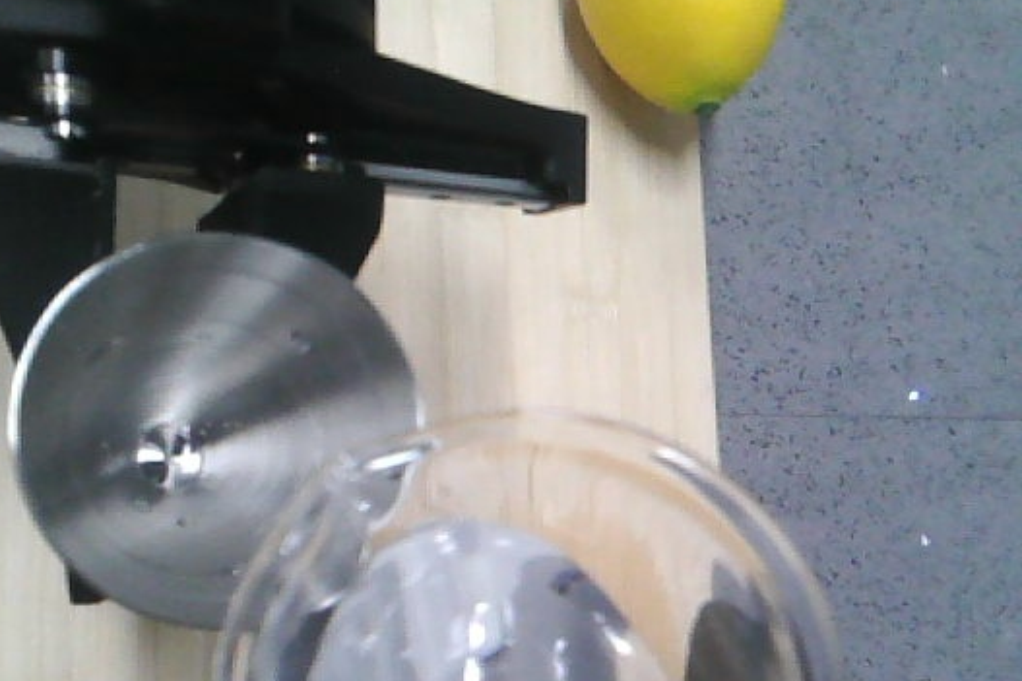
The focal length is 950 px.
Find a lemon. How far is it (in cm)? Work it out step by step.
Location: (685, 35)
Edge pixels: (594, 40), (772, 40)
Span in pixels = 772 - 594 = 178 px
Real span ≈ 5.4 cm
Depth = focal length * real span / span in pixels = 950 * 5.4 / 178 = 28.8 cm
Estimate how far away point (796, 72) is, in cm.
38.1
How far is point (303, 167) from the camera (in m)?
0.162
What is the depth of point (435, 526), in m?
0.079
